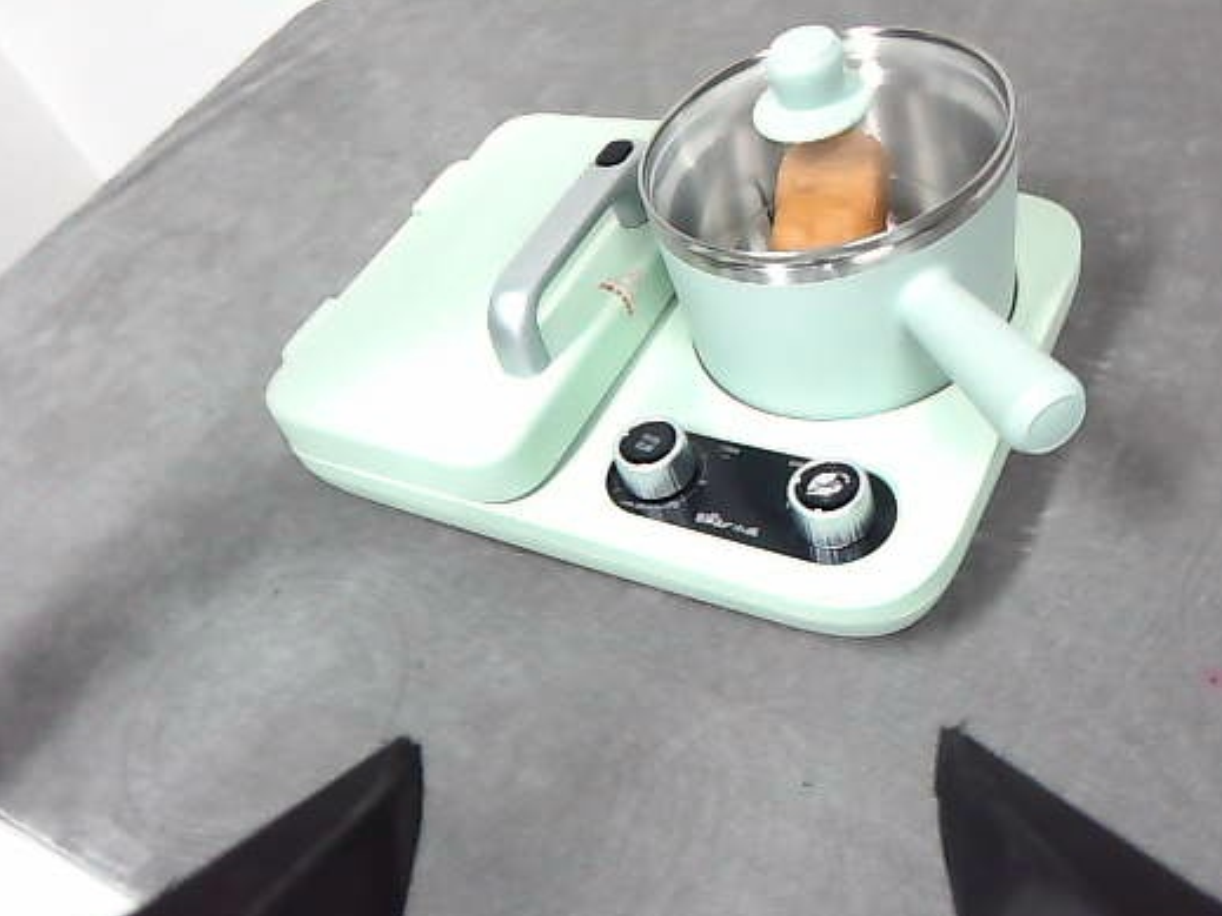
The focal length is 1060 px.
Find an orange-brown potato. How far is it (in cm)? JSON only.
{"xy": [834, 182], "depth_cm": 43.8}
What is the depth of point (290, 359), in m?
0.550
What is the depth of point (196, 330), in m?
0.748
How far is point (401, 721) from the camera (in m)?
0.498
